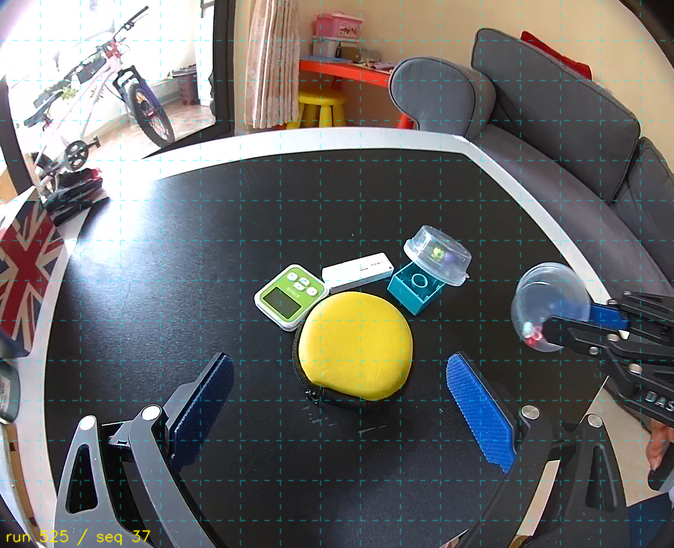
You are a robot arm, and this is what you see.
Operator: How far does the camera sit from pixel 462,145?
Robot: approximately 18.4 inches
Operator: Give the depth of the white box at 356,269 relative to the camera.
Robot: approximately 8.2 inches
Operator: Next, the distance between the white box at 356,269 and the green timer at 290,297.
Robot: approximately 2.2 inches
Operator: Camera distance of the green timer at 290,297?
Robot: approximately 7.4 inches
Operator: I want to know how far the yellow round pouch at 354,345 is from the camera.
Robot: approximately 5.8 inches
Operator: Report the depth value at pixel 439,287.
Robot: approximately 7.5 inches
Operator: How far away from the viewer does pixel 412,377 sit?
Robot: approximately 6.6 inches
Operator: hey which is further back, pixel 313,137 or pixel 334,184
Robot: pixel 313,137
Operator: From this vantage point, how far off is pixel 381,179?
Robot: approximately 12.5 inches
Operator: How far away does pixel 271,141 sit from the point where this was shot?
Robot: approximately 14.3 inches
